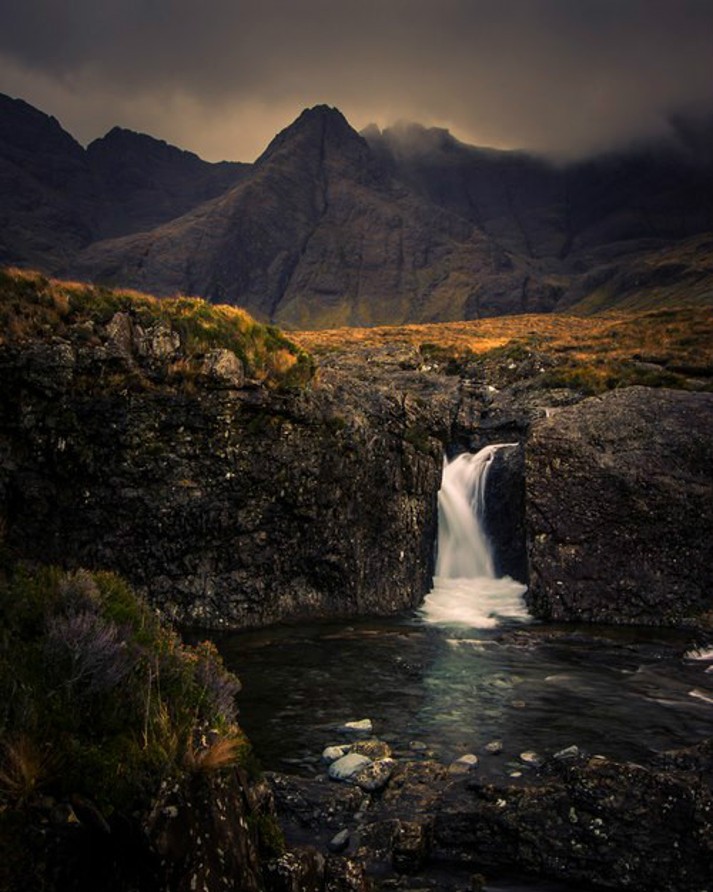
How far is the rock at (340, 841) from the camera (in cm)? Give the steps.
Opposite edges: (348, 828), (332, 852)
Real span ~ 33.8 cm
Span in pixels = sqrt((348 - 332)**2 + (852 - 828)**2) = 29 px
Focal length ~ 570 px
Distance = focal length * real span / span in pixels = 570 * 33.8 / 29 = 664.3 cm
